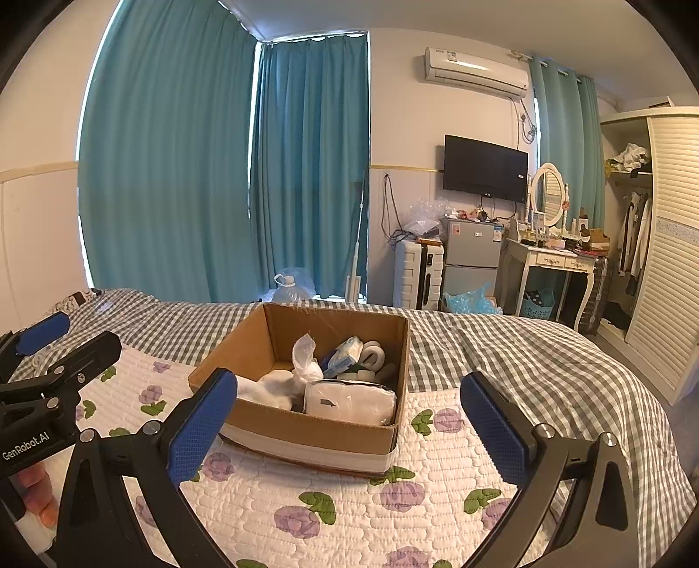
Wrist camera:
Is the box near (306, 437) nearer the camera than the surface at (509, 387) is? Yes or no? Yes
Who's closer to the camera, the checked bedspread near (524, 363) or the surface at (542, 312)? The checked bedspread near (524, 363) is the nearer one.
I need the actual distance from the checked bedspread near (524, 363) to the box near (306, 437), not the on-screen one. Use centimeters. ~38 cm
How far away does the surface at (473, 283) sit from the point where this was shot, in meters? Looks like 1.66 m.
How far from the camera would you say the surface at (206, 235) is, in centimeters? 143 cm or so.
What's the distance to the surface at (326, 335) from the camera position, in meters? Somewhere near 0.39 m.
